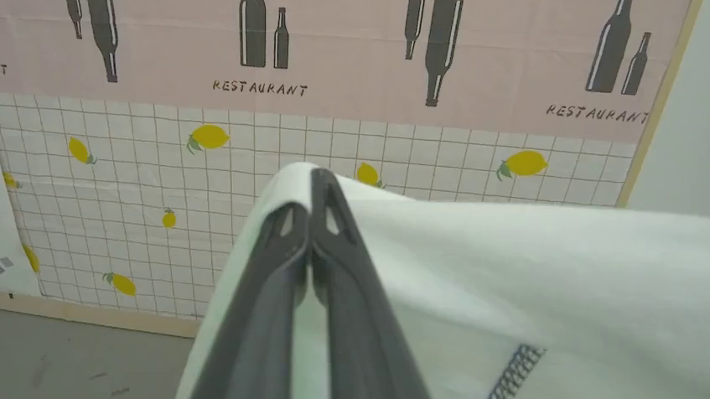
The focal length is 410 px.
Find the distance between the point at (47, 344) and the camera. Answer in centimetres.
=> Approx. 97 cm.
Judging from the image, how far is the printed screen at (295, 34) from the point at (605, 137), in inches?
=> Approx. 23 in.
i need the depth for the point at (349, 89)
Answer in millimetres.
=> Approx. 736 mm.
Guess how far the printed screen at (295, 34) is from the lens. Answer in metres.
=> Approx. 0.69 m.
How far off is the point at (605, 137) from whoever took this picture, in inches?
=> Approx. 31 in.
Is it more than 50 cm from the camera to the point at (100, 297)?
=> Yes.
